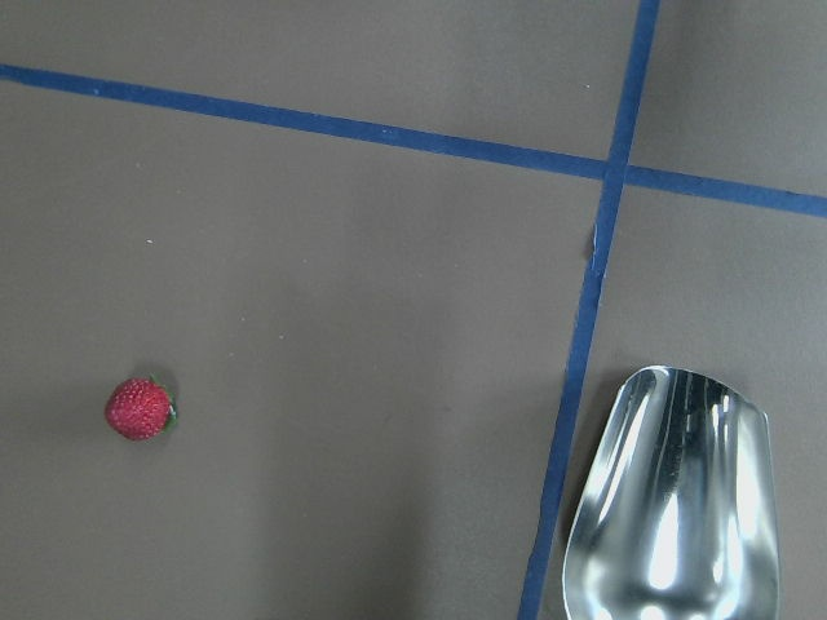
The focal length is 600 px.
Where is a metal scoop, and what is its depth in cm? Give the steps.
Location: (673, 541)
Edge pixels: (583, 493), (773, 493)
Span in the image = 773 - 583 = 190 px
Real span: about 9.1 cm
Distance from the camera = focal length * real span / span in the image = 600 * 9.1 / 190 = 28.7 cm
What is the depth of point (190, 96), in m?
0.329
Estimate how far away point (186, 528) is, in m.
0.332
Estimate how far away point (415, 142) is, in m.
0.318
